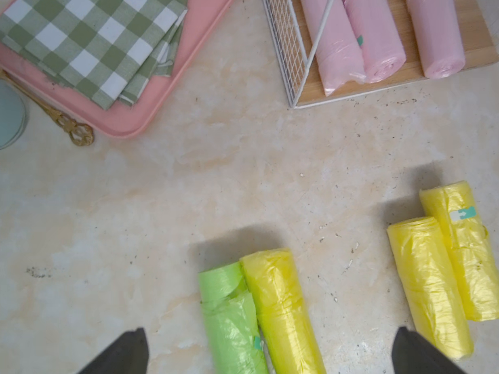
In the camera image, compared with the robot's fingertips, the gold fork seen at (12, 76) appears higher.
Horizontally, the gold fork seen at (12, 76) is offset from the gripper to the left.
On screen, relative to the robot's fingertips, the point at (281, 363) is lower.
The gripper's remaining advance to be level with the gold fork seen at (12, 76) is 10.7 inches.
